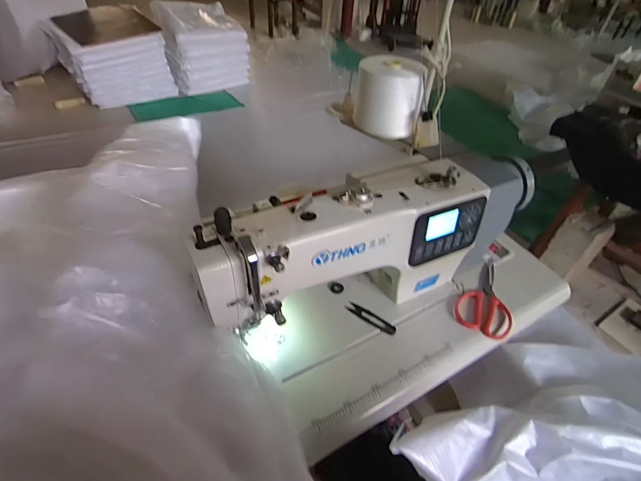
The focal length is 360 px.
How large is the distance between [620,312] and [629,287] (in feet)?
0.79

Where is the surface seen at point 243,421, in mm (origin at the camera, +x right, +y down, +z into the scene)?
(-87, 209, 430)

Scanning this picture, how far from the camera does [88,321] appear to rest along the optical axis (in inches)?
17.71

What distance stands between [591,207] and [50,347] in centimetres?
215.9

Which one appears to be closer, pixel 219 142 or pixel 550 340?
pixel 550 340

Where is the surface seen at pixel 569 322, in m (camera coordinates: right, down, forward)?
(0.673, 0.221, 0.926)

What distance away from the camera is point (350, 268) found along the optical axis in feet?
1.71

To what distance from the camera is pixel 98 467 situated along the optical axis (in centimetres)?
41.0

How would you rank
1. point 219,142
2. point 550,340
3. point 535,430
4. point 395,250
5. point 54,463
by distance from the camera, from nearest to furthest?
point 54,463
point 395,250
point 535,430
point 550,340
point 219,142

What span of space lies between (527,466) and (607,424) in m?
0.20

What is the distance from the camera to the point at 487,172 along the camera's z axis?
662 mm

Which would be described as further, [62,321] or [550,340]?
[550,340]

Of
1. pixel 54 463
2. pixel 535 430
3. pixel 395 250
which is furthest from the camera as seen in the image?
pixel 535 430

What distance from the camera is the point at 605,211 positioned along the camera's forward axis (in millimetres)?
1635

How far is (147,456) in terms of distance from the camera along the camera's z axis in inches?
16.24

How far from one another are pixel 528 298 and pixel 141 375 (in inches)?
28.38

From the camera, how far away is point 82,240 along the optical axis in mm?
499

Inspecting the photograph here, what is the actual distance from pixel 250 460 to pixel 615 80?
190.5 centimetres

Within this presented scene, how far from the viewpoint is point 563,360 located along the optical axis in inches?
33.14

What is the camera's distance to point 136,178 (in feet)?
1.96

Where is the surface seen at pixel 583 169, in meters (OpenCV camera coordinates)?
(1.088, -0.292, 1.412)

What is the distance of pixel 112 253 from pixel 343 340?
0.36m

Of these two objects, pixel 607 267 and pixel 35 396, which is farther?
pixel 607 267
